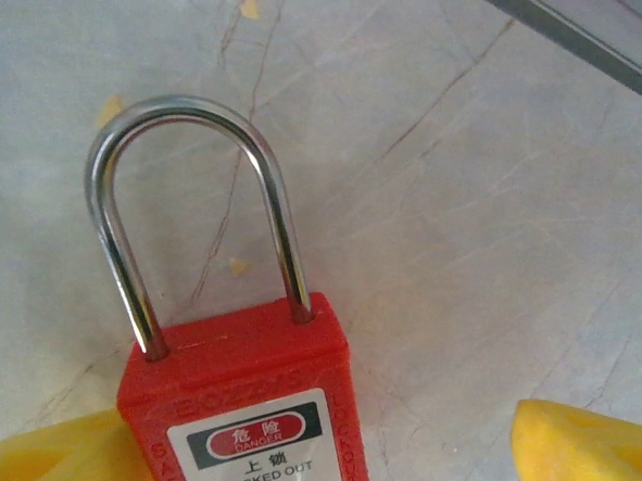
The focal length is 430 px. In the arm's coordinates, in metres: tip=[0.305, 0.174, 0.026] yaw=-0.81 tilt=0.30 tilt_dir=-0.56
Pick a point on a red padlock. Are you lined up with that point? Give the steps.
Red padlock: pixel (250, 418)
Where the gripper would land: (339, 423)
Error right in the image: about -0.019 m
Error up in the image: about 0.014 m
Image right, in the arm's axes = (cos(yaw), sin(yaw)) = (cos(-0.81), sin(-0.81)) = (0.689, -0.724)
Image up, in the arm's axes = (-sin(yaw), cos(yaw)) = (0.724, 0.689)
Move = error right * image right + error up * image up = -0.019 * (0.689, -0.724) + 0.014 * (0.724, 0.689) = (-0.003, 0.023) m
Target = tip + move = (0.305, 0.174) + (-0.003, 0.023) = (0.302, 0.197) m
Distance to move = sqrt((-0.003)^2 + 0.023^2) = 0.023 m
Lined up (within 0.02 m)? 0.023 >= 0.02, so no
